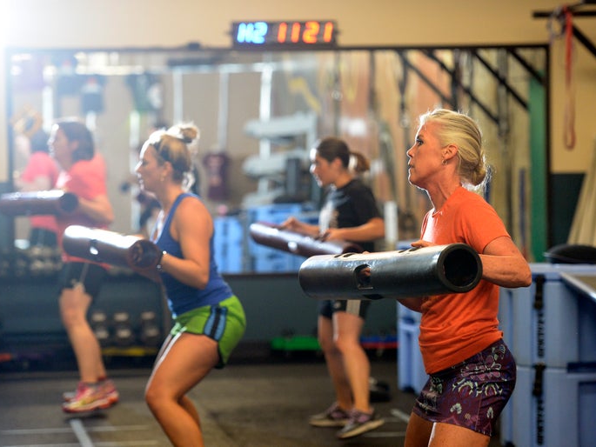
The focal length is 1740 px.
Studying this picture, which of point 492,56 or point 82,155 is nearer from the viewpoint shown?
point 82,155

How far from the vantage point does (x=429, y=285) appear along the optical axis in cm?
373

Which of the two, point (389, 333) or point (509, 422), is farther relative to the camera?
point (389, 333)

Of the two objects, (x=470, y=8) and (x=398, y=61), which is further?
(x=398, y=61)

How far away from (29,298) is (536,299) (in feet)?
20.7

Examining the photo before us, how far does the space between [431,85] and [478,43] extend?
7.64 ft

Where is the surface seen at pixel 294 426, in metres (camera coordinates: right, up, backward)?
(-0.02, -1.04, -8.87)

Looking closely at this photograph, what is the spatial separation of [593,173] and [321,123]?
5698 millimetres

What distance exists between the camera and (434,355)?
4412 mm

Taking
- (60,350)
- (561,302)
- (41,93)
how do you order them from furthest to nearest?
1. (41,93)
2. (60,350)
3. (561,302)

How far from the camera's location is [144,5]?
12827 mm

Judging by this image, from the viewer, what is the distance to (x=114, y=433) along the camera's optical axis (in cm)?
852

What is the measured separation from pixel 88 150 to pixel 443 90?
7.98 metres

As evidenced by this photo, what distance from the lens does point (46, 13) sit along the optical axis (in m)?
12.8

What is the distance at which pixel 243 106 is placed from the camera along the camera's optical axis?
58.9 feet

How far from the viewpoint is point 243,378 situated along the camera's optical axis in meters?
11.8

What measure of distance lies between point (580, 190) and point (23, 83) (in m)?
4.54

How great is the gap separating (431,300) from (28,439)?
4254mm

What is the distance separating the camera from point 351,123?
17.9 m

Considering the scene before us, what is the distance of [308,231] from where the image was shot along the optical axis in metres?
7.68

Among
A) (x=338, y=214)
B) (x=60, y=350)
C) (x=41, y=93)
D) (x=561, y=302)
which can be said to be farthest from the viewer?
(x=41, y=93)

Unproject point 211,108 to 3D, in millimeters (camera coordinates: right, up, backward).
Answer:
(-895, 1197, -18020)

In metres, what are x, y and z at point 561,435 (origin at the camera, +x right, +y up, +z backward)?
(1.07, -0.86, -7.07)
